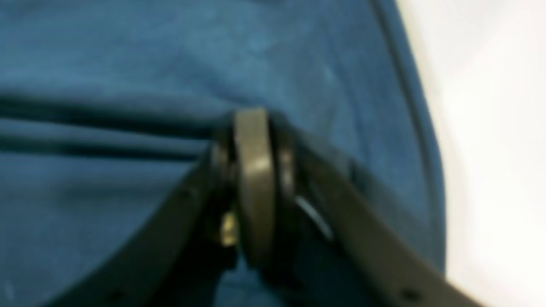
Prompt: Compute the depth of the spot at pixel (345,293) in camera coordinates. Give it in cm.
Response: 6.8 centimeters.

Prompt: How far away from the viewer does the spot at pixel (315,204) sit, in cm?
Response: 8.1 centimeters.

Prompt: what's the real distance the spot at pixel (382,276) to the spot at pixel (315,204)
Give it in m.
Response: 0.024 meters.

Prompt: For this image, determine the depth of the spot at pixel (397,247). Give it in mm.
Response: 67 millimeters.

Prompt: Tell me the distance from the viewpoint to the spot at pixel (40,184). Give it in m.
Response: 0.134 meters.

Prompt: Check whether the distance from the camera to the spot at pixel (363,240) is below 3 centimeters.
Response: No.

